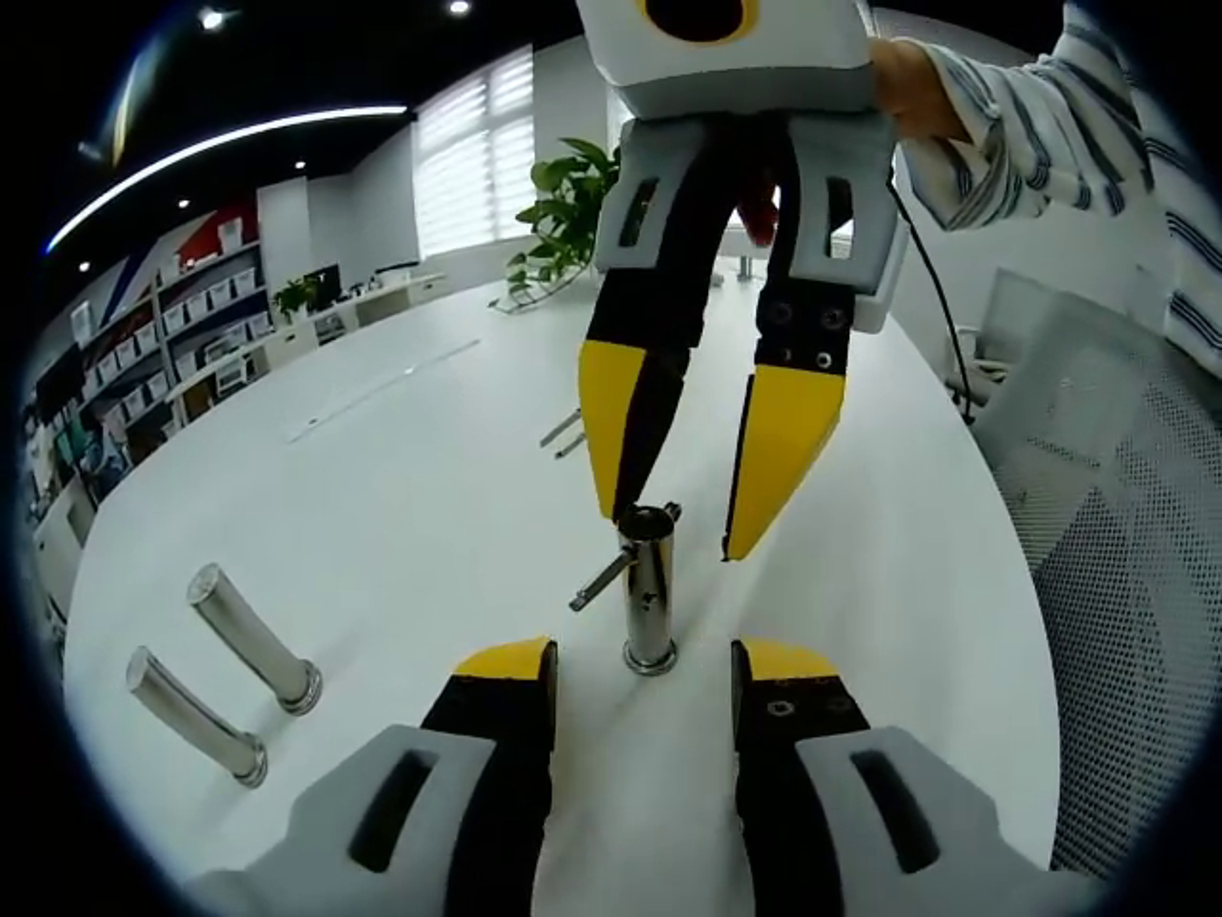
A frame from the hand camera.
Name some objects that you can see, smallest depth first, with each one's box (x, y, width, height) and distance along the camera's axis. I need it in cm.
1. shiny metal cylinder: [617, 502, 65, 174]; 11.4 cm
2. green potted plant: [508, 138, 113, 170]; 70.0 cm
3. black monitor: [306, 266, 36, 45]; 244.3 cm

